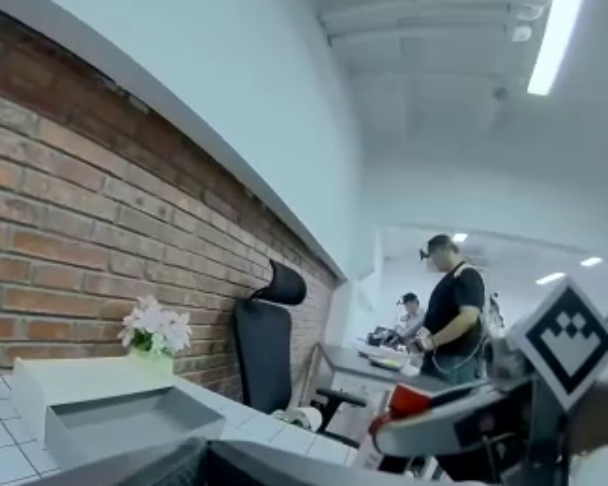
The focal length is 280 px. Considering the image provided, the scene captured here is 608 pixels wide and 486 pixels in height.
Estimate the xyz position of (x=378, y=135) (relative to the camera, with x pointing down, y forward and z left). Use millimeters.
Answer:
(-1237, 3446, -895)

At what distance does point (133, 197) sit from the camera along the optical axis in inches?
24.88

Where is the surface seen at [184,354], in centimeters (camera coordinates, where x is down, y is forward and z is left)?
(37.1, 83.3, 38.5)

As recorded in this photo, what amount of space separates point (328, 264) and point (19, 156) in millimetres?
2223

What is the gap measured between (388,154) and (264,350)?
2890mm

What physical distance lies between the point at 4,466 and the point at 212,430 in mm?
284

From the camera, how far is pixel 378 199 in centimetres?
325.3

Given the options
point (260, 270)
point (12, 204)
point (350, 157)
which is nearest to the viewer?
point (12, 204)

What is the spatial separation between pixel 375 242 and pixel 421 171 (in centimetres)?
94.3

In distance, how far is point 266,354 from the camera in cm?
111.3

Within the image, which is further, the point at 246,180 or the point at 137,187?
the point at 246,180

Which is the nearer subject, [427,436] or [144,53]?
[427,436]

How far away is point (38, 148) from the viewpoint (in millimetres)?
391

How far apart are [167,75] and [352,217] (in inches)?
92.91

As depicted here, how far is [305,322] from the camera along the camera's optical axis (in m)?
2.16

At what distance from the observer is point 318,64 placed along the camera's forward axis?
5.452 ft

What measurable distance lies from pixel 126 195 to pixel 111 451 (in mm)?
580

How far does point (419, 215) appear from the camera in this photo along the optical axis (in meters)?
3.11

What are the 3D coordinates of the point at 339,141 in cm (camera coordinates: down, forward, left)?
(-72.7, 212.8, -27.3)

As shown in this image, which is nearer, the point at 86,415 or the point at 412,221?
the point at 86,415

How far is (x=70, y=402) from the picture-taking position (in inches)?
8.84

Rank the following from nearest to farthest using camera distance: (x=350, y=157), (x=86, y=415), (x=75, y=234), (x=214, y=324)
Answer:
(x=86, y=415) < (x=75, y=234) < (x=214, y=324) < (x=350, y=157)

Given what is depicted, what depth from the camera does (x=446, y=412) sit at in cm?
18.3
